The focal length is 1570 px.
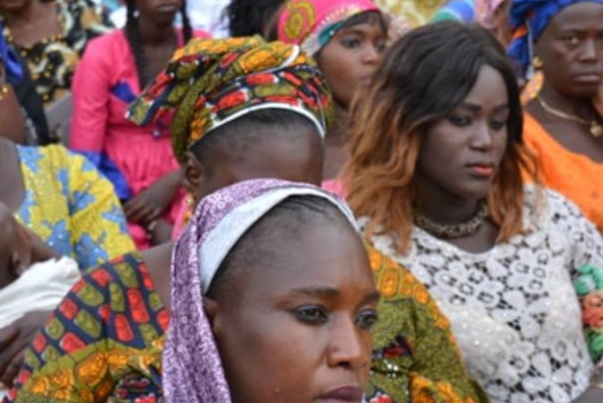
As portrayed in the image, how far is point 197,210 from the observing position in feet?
8.26

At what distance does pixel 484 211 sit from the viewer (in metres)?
4.22

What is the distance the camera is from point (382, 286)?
134 inches

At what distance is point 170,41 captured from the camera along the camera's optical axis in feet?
21.8

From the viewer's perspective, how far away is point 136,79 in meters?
6.36

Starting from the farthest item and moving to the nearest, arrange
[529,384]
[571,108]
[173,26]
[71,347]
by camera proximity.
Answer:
[173,26] > [571,108] > [529,384] > [71,347]

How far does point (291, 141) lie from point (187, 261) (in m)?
0.81

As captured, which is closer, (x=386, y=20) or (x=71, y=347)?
(x=71, y=347)

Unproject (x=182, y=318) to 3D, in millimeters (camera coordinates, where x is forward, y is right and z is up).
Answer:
(2411, -181, -178)

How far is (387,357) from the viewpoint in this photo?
10.5 ft

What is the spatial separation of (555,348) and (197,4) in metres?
4.90

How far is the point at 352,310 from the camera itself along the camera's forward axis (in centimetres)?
238

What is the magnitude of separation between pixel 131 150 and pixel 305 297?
3950mm

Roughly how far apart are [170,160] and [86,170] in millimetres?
1499

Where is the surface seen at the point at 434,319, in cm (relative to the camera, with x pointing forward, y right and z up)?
(336, 28, -25)

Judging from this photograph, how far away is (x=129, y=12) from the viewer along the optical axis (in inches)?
261

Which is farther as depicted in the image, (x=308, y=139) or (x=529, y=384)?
(x=529, y=384)

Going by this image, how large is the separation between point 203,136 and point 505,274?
1073 millimetres

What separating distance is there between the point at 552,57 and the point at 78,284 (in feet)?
8.64

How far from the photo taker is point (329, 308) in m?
2.36

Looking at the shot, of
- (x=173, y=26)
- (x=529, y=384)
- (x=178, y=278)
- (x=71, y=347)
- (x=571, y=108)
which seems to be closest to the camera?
(x=178, y=278)

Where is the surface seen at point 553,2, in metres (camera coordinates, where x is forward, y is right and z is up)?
(5.42, 0.88, 0.69)

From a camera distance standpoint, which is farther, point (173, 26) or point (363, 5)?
point (173, 26)
